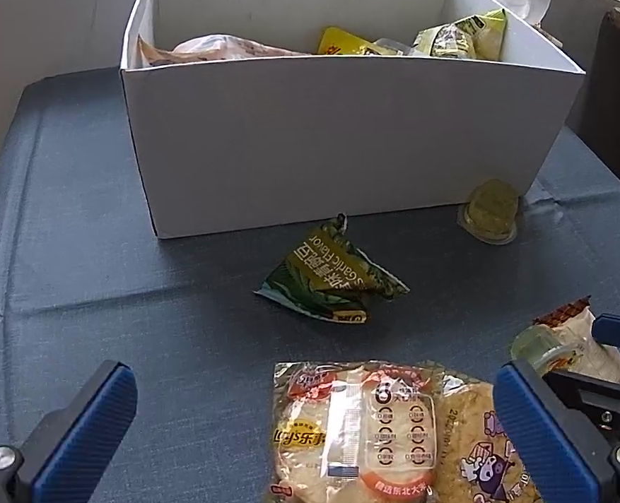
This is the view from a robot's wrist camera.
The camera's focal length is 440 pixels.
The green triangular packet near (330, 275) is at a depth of 9 inches.
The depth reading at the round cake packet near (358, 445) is 7 inches.
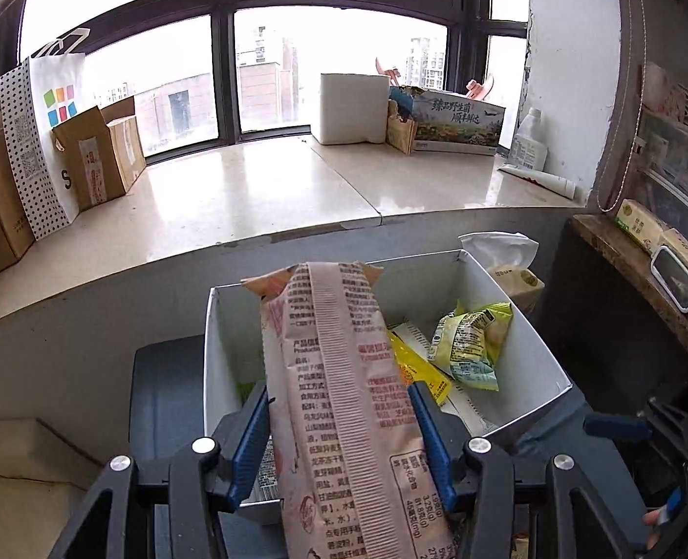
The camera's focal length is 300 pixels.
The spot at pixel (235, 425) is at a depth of 3 inches.
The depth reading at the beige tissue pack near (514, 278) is 15 inches.
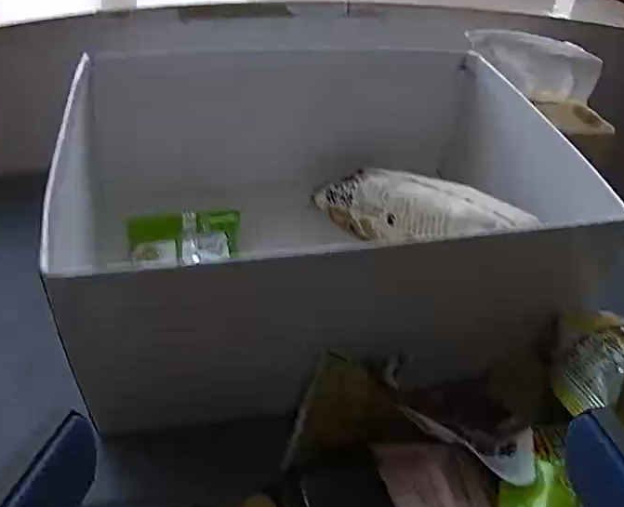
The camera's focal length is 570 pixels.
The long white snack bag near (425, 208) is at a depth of 14 inches.
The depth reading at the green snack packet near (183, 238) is 15 inches.
